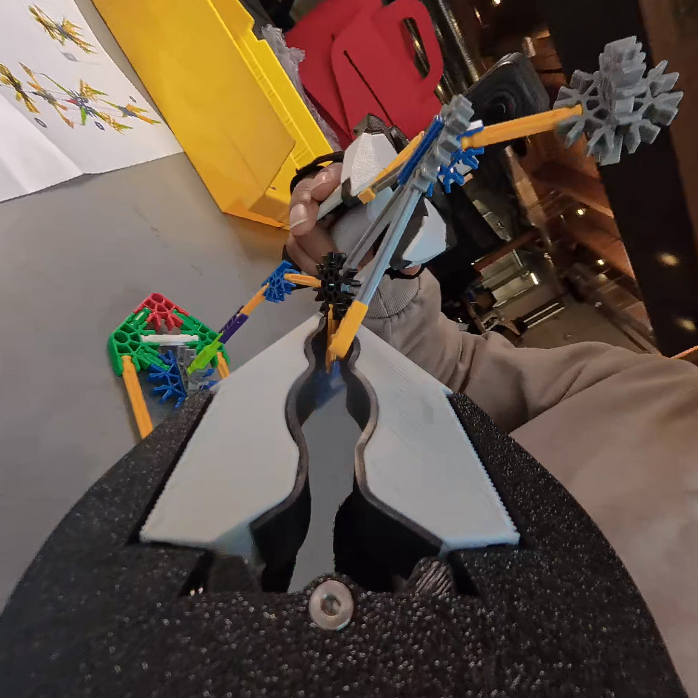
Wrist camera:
From the lens, the yellow bin @ 200,47 is about 36 centimeters away.
The estimated distance from the rod model @ 381,222 to the black hub @ 336,280 is 2 centimeters.
Seen from the camera, the bench @ 0,297 lies at a depth of 16 centimeters.
Point 33,7 lies at a distance from point 524,537 of about 46 centimeters.
Relative to the camera, the rod model @ 381,222 sits at a depth of 12 centimeters.
For the black hub @ 336,280 versus point 120,366, closer to the camera is the black hub @ 336,280.
